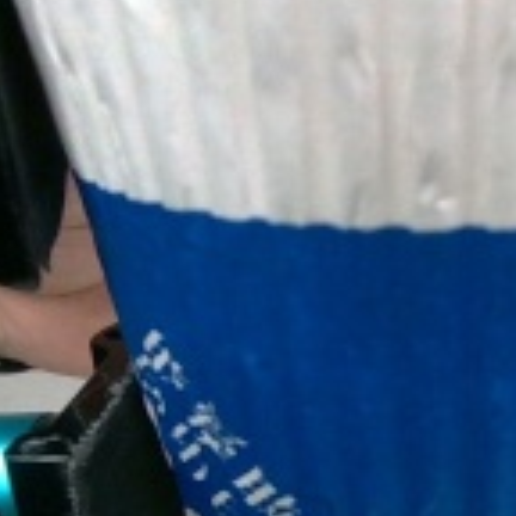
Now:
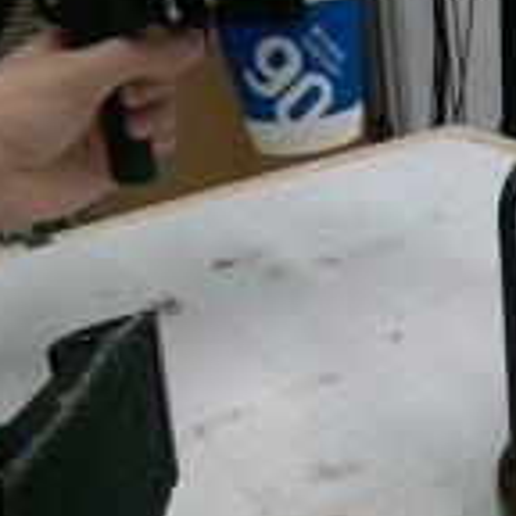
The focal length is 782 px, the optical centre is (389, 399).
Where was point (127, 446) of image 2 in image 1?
on the gripper
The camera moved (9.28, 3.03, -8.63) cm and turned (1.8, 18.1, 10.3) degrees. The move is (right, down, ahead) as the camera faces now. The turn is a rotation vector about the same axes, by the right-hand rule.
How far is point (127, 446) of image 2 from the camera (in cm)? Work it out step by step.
Match in image 1: it moves with the camera, so can't triangulate
Depth by eye ≈ 9.6 cm
